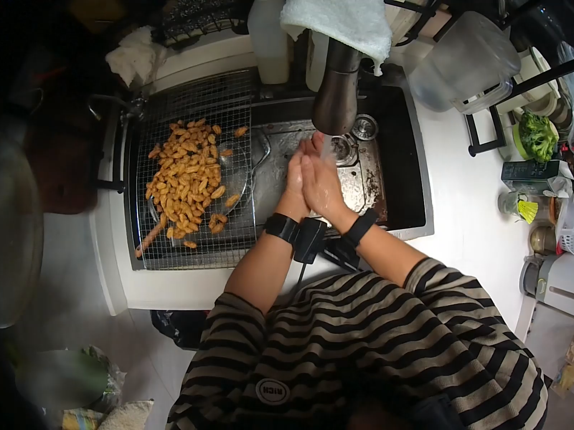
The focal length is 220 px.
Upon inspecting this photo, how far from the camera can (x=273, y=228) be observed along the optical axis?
1.124 feet

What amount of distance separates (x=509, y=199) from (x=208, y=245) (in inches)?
30.17

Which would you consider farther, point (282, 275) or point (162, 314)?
point (162, 314)

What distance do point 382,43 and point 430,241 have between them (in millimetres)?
456

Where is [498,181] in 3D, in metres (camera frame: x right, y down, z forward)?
(0.607, -0.113, 0.414)

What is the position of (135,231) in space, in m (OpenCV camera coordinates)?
(-0.372, 0.034, 0.444)

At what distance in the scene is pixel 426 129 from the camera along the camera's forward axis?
1.374ft

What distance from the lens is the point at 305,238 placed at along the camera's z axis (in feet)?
1.07

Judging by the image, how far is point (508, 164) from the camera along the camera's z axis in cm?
38.1

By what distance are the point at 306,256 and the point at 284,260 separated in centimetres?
3.6

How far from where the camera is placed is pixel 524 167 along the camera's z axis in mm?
321

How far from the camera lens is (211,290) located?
0.43m

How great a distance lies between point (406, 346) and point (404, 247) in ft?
0.50

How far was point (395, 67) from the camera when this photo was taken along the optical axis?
0.39 metres

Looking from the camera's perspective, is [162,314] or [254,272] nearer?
[254,272]

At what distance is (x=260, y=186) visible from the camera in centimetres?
65.9

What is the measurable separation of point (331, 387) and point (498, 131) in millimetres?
593

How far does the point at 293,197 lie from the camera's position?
1.187 feet

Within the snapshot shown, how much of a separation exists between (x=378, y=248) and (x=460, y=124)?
44.6cm

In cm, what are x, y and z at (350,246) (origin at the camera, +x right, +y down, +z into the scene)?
(10.0, 5.0, 33.7)
